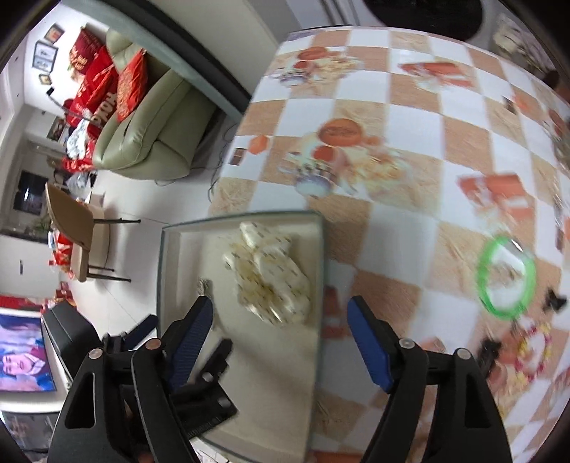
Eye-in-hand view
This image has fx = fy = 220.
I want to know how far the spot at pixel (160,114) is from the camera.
Roughly 0.634 m from the viewpoint.
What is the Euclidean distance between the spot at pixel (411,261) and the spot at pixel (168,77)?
approx 1.011 m
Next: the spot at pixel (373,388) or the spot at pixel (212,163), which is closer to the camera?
the spot at pixel (373,388)
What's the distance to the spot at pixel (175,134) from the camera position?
That's 0.770 m.
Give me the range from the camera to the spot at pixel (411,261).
The spot at pixel (411,261) sits about 0.170 m away.
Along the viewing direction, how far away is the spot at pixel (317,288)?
Roughly 0.186 m.
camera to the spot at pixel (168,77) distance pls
Roughly 0.620 m.
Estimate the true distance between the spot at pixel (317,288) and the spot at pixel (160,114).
It comes to 0.840 m.
